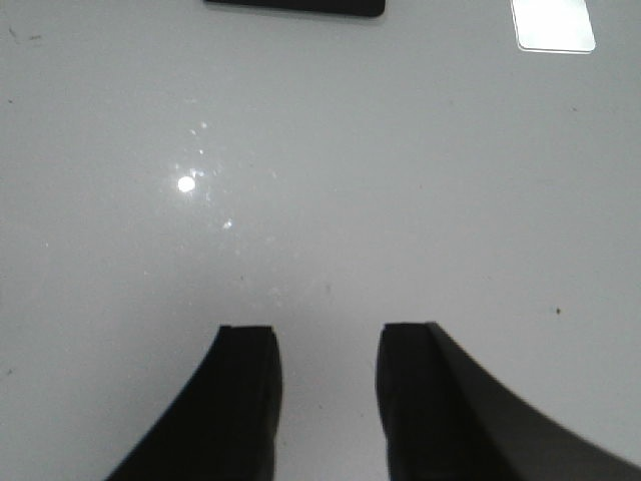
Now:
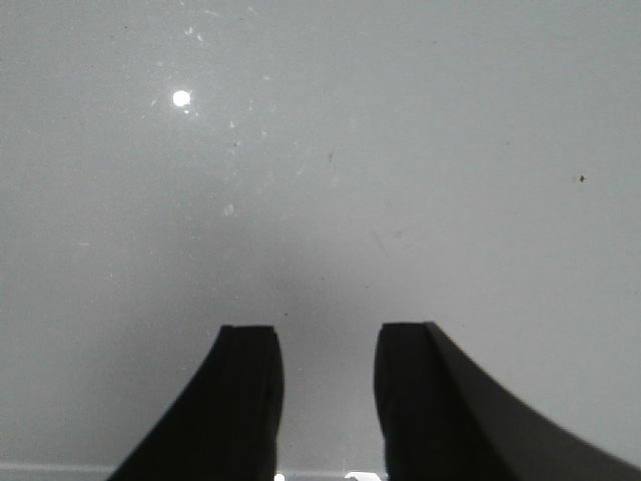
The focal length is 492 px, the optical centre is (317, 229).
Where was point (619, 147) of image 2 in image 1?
[591, 283]
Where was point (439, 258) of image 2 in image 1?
hidden
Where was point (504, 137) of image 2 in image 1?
[485, 273]
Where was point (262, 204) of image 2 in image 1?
hidden
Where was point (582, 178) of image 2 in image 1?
[559, 313]
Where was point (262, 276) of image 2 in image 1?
hidden
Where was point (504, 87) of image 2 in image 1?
[484, 226]
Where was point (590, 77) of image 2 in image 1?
[561, 218]
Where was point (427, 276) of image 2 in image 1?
hidden
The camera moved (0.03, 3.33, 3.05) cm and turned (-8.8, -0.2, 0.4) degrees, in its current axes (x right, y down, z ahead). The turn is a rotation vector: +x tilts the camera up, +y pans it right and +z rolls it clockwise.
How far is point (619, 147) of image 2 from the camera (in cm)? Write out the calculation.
Match in image 1: (591, 283)
Lens distortion: small
Without the rotation = (591, 283) rotated by (8.8, 0.2, -0.4) degrees = (592, 205)
Shift in y = 205 - 147 = 58 px
Pixels from centre = 205 - 229 = -24 px
Depth = (focal length * move down - pixels from centre * move ahead) / shift = (492 * 3.33 - (-24) * 3.05) / 58 = (1638.36 - (-73.2)) / 58 = 1711.56 / 58 = 29.5 cm
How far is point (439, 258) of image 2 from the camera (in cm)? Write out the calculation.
Match in image 1: hidden, so can't triangulate
Depth by eye ≈ 28.2 cm
